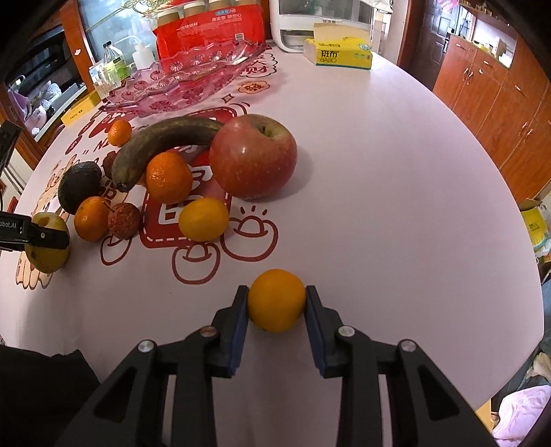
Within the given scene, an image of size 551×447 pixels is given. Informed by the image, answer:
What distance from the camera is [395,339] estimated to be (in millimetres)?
117

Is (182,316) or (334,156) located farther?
(334,156)

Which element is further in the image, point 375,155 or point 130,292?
point 375,155

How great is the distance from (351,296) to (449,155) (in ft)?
0.825

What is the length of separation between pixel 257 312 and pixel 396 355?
0.070m

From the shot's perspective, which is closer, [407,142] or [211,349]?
[211,349]

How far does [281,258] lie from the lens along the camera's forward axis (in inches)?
5.79

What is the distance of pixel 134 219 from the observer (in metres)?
0.151

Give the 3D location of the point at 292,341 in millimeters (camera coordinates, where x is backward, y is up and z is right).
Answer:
(-122, -66, 11)

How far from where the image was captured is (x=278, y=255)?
0.148 m

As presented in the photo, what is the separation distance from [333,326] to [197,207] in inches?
4.38

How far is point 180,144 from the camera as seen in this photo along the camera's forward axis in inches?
6.71

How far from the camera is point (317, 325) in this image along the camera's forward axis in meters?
0.083

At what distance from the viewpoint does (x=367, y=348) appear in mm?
64

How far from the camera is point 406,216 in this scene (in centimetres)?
15.9

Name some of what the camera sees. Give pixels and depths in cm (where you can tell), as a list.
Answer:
- clear pink fruit tray (186, 82)
- small orange (276, 301): 10.2 cm
- red package (210, 31)
- yellow tissue box (339, 53)

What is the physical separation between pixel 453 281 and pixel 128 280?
27.5 centimetres

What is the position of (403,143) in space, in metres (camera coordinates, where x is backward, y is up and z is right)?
(-0.204, 0.114, 0.155)
